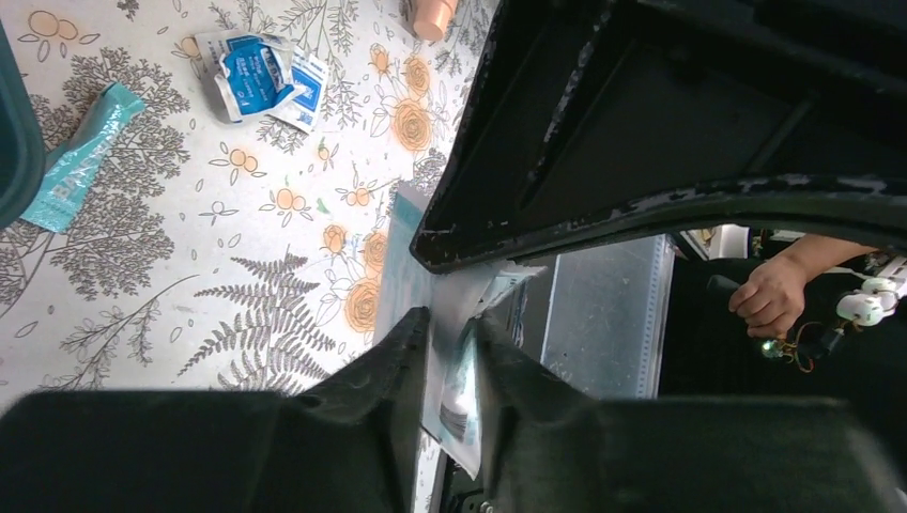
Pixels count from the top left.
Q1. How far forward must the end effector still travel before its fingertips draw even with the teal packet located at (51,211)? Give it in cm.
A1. About 6.4 centimetres.

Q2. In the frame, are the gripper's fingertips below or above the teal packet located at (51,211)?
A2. Below.

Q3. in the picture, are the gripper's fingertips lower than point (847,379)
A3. No.

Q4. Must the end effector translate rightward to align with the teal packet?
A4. No.

